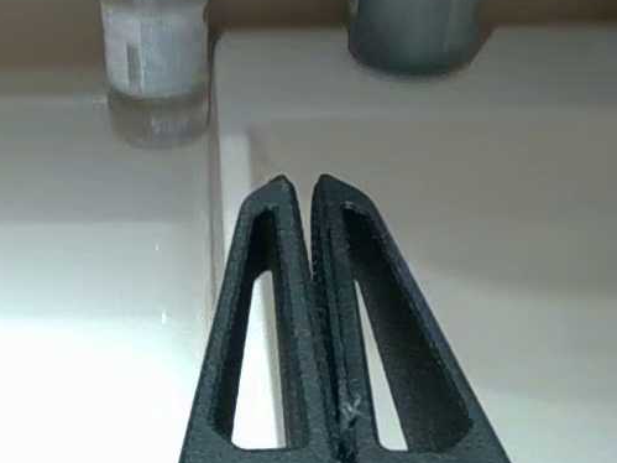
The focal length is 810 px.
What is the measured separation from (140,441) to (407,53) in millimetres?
272

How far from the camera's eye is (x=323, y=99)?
47.1 cm

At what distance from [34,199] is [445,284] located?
0.841ft

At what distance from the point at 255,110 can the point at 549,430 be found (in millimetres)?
238

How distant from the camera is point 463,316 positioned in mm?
493

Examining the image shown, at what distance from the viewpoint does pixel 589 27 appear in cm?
54.9

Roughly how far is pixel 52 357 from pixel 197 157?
18.3 centimetres

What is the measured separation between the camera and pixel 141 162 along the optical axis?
508 millimetres

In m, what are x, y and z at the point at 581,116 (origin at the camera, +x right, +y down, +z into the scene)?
(0.155, -0.065, 0.475)

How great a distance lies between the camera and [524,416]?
0.447m

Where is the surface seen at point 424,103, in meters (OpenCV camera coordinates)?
(0.066, -0.074, 0.473)

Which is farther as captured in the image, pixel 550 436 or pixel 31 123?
pixel 31 123

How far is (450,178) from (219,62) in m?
0.161

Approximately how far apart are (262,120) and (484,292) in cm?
17.5

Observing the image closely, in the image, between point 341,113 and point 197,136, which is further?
point 197,136

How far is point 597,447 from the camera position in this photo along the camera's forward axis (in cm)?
43.6

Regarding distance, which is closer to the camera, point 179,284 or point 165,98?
point 179,284

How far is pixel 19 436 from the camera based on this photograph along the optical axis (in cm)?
34.3

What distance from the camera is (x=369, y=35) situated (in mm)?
485

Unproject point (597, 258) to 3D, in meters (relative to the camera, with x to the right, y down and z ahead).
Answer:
(0.176, 0.017, 0.510)

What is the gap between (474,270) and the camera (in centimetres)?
50.5
